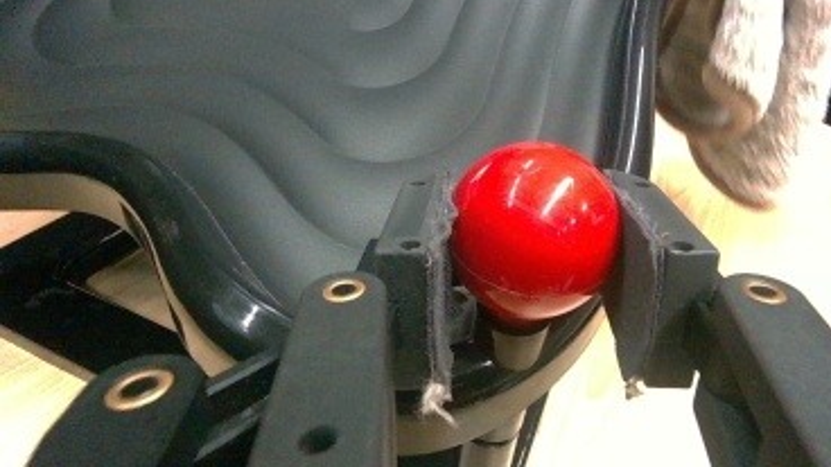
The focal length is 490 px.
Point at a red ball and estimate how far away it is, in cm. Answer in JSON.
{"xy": [534, 242], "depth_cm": 8.4}
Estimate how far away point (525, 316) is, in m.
0.090
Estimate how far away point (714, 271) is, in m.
0.076
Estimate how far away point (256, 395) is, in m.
0.067
